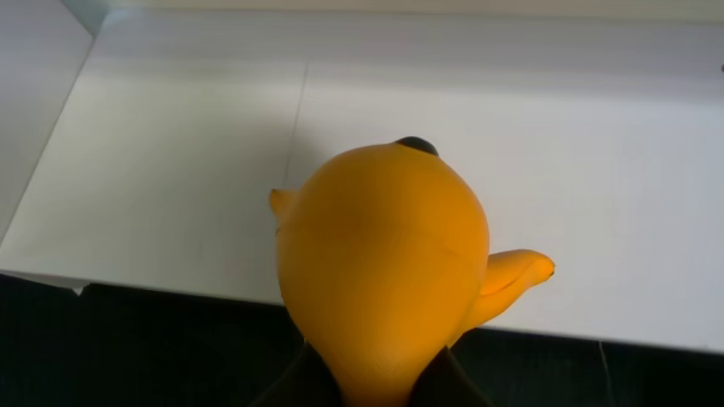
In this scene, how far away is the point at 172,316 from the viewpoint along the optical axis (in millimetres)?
301

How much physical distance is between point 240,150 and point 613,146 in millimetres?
215

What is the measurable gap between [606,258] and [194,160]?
0.763 ft

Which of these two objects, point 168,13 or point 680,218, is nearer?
point 680,218

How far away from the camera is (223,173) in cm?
24.0

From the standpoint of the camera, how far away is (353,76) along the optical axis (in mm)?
261

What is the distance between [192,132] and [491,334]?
9.38 inches

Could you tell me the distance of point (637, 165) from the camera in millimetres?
224

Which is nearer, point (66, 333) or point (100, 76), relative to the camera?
point (100, 76)

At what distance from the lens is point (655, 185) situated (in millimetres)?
219

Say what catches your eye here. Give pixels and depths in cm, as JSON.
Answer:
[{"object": "orange duck", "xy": [381, 265], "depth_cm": 7.4}]

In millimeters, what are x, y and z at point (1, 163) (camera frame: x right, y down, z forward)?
(-213, -24, 235)

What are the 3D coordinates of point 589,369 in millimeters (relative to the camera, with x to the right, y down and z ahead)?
(149, 109, 269)

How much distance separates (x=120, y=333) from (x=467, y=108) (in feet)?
0.958

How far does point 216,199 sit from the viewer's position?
233 millimetres

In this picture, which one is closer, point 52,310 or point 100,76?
point 100,76

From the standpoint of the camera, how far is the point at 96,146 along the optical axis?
0.834ft

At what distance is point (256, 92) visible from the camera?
0.856 feet
